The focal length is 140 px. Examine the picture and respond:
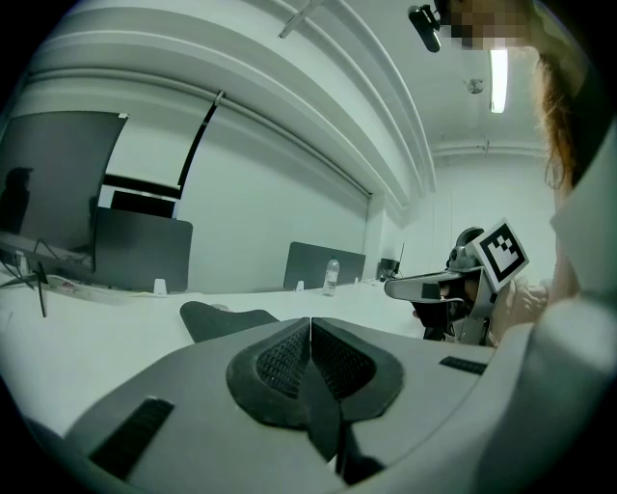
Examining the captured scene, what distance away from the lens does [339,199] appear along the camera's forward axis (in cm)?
133.0

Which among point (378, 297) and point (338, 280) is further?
point (338, 280)

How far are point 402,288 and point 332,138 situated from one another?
3.696 feet

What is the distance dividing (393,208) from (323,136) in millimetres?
1458

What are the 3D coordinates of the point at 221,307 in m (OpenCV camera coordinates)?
(-0.287, 0.197, 0.408)

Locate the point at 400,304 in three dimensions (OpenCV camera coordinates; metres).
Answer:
(0.540, 0.347, 0.757)

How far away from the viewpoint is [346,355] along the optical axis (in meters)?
0.07

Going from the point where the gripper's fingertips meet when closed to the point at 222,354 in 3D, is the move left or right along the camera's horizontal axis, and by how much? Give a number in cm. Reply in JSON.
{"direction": "left", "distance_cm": 5.0}

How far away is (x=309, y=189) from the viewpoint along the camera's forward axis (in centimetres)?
107.6

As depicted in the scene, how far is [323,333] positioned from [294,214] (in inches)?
37.95

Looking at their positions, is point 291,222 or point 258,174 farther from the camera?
point 291,222

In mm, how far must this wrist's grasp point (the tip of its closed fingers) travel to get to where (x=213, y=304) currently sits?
466

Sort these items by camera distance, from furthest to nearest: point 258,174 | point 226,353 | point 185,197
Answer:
point 258,174
point 185,197
point 226,353

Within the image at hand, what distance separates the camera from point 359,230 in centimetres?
160.9

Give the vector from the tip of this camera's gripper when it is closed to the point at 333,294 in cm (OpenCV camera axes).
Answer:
(11.5, 20.6, 64.5)

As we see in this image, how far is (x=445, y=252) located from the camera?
168.8 cm

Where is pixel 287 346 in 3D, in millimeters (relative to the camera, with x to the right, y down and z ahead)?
(-13, 59, 76)

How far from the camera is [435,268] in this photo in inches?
69.50

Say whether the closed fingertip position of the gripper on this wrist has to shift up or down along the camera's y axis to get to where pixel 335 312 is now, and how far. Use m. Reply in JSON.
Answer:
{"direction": "down", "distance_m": 0.214}

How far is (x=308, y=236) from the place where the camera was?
1.10 m

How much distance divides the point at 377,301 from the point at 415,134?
4.361ft

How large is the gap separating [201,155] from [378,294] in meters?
1.34

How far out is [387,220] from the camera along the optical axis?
65.34 inches

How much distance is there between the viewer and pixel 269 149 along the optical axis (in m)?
0.82

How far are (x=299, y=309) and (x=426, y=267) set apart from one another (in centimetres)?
223.2

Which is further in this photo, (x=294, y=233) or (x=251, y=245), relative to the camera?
(x=294, y=233)

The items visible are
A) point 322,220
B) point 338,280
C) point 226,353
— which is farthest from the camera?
point 322,220
